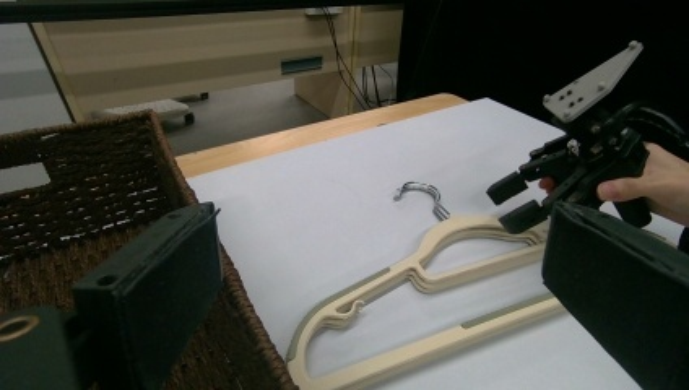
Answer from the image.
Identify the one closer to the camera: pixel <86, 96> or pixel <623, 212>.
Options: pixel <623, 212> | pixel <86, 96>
pixel <623, 212>
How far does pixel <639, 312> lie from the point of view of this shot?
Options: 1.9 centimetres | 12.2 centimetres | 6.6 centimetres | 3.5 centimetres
6.6 centimetres
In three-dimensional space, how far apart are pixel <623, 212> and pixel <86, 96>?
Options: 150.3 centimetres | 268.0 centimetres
150.3 centimetres
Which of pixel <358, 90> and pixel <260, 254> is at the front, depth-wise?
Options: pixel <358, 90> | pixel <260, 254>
pixel <260, 254>
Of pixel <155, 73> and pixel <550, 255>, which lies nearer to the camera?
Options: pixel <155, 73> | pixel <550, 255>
pixel <550, 255>
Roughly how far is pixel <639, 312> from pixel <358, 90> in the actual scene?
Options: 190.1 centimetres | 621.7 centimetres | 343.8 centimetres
190.1 centimetres
